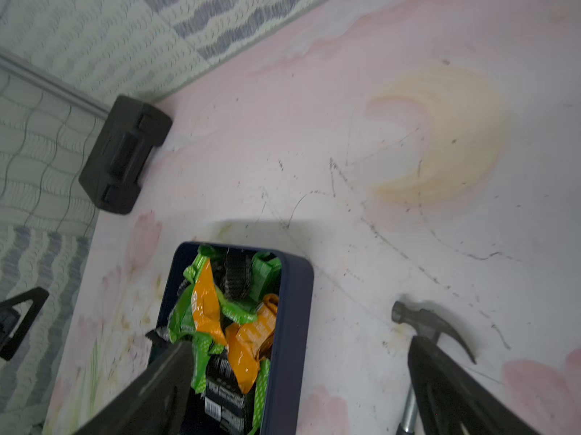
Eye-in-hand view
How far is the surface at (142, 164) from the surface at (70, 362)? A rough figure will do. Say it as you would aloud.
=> four hundred twenty-six millimetres
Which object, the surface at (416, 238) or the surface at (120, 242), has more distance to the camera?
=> the surface at (120, 242)
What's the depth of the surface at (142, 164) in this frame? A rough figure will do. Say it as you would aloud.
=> five hundred fifty-eight millimetres
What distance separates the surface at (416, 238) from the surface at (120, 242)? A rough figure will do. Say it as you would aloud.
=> five hundred ninety-six millimetres
